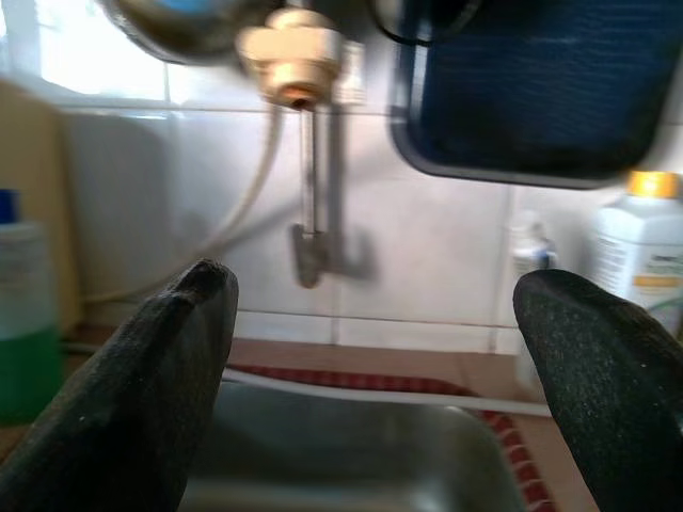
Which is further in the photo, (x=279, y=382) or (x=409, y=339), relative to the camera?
(x=409, y=339)

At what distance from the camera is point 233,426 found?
464 mm

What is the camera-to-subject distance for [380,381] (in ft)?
1.534

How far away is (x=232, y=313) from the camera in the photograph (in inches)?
3.82

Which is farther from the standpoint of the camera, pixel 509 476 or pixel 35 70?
pixel 35 70

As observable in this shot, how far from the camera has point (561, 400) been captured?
8.2 cm

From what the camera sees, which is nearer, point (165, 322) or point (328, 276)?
point (165, 322)

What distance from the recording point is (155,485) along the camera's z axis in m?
0.061

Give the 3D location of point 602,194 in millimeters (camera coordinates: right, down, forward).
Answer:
(297, -64, 483)

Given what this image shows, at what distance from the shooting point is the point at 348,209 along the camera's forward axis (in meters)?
0.505

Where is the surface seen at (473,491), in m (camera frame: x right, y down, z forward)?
(0.129, 0.235, 0.413)

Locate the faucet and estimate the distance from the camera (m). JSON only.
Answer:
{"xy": [308, 181], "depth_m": 0.476}

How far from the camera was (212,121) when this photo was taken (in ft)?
1.624

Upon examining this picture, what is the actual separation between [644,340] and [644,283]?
1.442 ft

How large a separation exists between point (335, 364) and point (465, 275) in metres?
0.188

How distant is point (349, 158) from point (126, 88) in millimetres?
272

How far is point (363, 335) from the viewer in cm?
53.8

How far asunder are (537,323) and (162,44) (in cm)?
42.4
